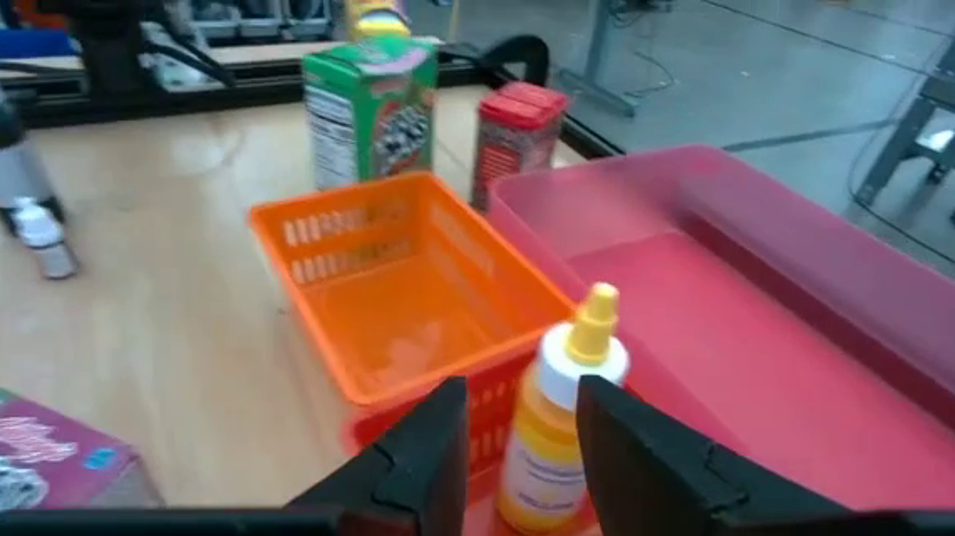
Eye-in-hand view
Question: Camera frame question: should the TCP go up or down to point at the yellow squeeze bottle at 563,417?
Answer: Down.

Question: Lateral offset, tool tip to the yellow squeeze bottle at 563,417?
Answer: Right 1.9 cm.

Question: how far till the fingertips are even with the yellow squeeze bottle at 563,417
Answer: About 5.0 cm.

